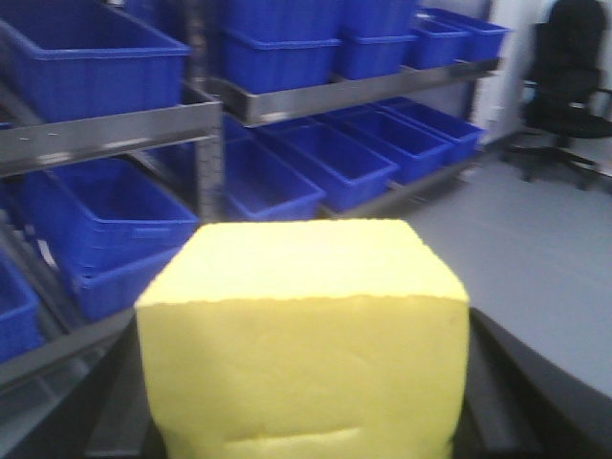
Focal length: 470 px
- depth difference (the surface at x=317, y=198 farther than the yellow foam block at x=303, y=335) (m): 1.75
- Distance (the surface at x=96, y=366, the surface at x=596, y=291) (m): 2.20
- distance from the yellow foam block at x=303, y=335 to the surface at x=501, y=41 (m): 3.10
